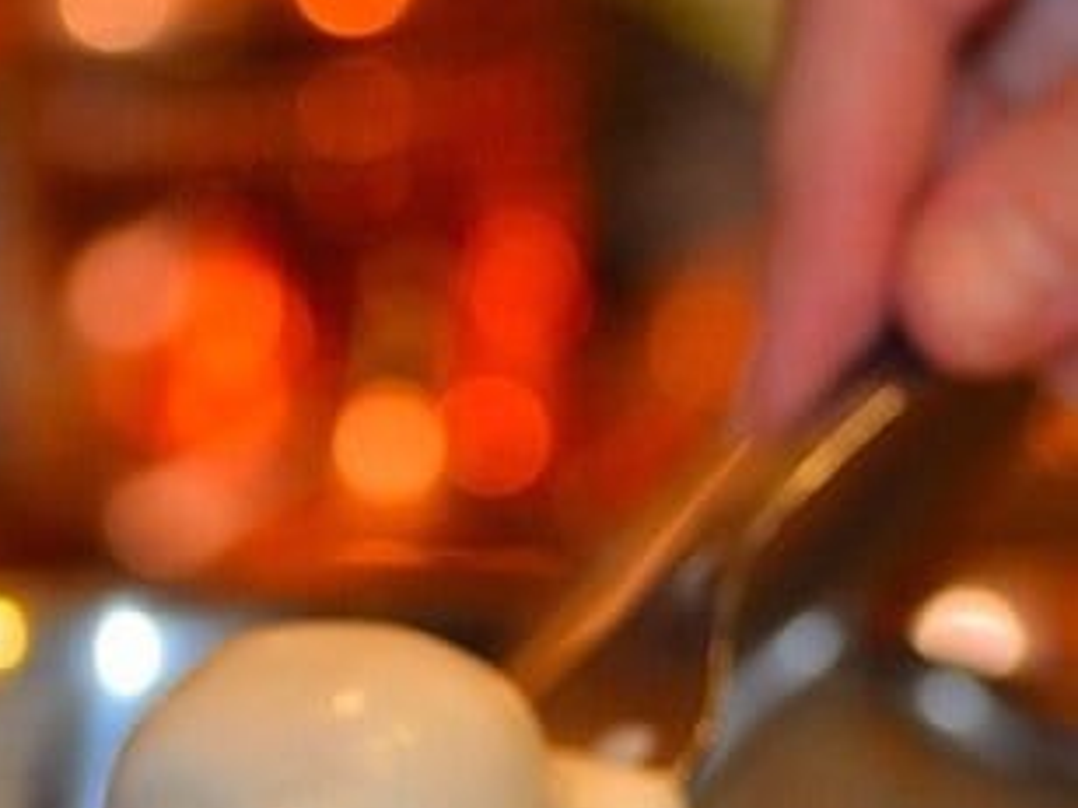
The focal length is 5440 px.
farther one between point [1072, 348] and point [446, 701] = Point [1072, 348].
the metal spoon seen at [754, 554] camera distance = 0.518 metres.
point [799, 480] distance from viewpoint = 0.519 metres.
